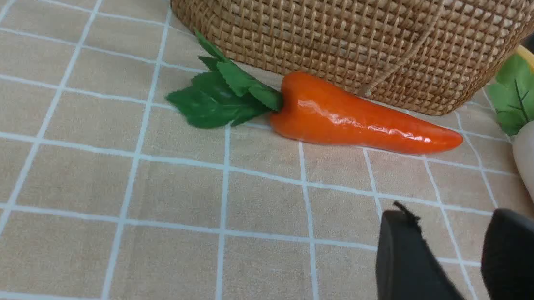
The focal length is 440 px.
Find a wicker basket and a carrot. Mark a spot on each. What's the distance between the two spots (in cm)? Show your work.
Wicker basket: pixel (403, 23), depth: about 28.5 cm
Carrot: pixel (326, 117), depth: about 26.6 cm
Gap in the image plane: about 8.1 cm
Depth gap = 28.5 - 26.6 = 1.9 cm
Distance = sqrt(gap in the image plane^2 + depth gap^2) = sqrt(8.1^2 + 1.9^2) = 8.3 cm
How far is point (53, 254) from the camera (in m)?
0.182
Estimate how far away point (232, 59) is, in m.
0.307
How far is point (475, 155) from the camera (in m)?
0.327
